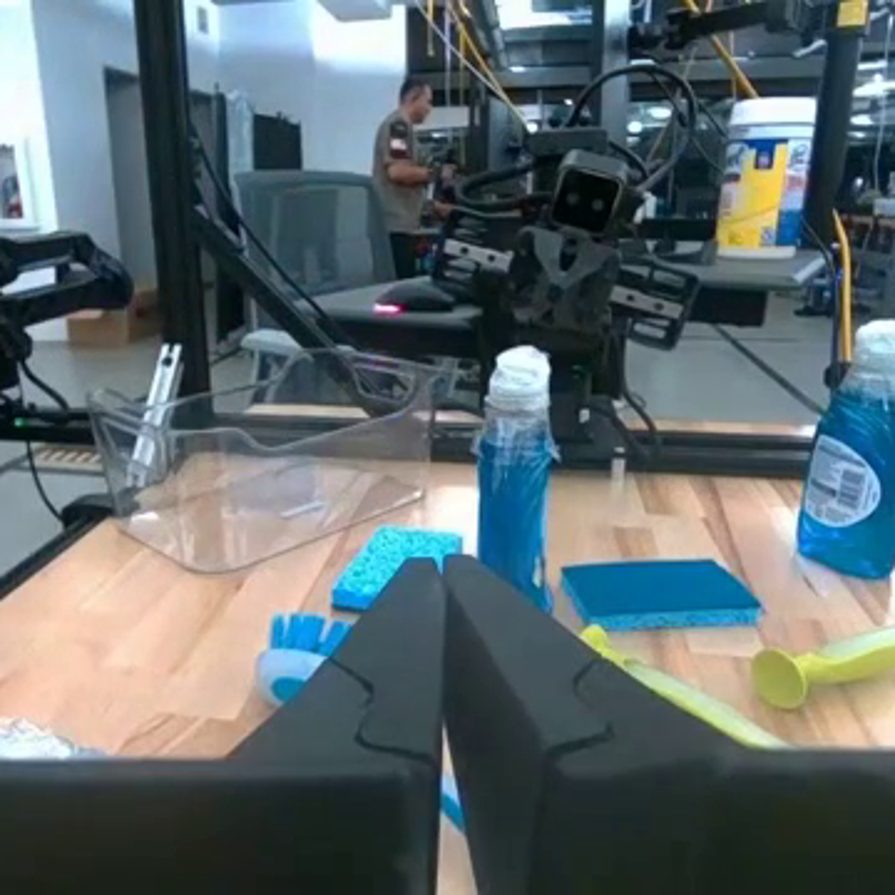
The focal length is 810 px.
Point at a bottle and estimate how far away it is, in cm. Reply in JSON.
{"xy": [861, 483], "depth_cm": 52.1}
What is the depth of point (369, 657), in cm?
7.4
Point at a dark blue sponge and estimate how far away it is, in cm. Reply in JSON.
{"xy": [647, 595], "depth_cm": 49.4}
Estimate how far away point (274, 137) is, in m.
5.435
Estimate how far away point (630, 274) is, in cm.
56.9
